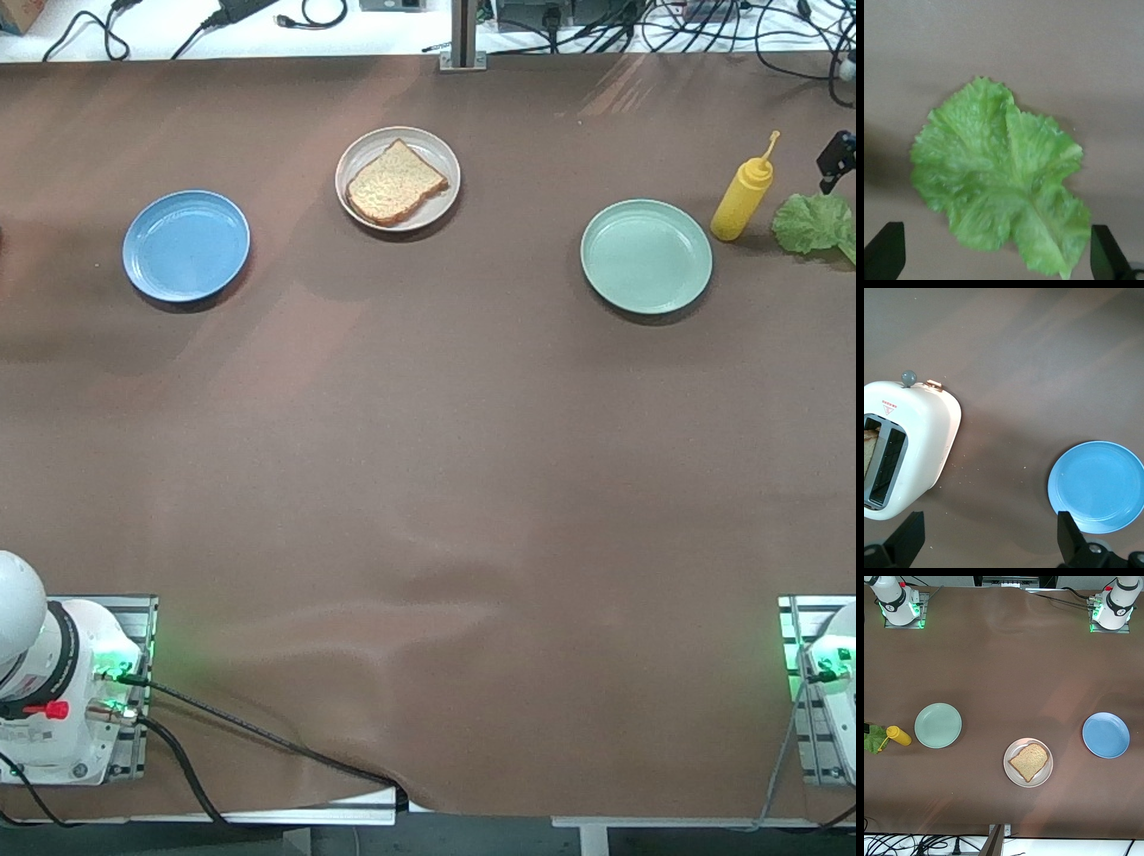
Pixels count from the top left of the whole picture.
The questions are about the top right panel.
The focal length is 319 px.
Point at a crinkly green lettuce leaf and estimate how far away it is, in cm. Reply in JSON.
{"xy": [1003, 181], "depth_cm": 23.5}
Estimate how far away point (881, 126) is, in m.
0.240
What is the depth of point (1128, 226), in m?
0.250
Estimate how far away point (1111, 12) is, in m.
0.219
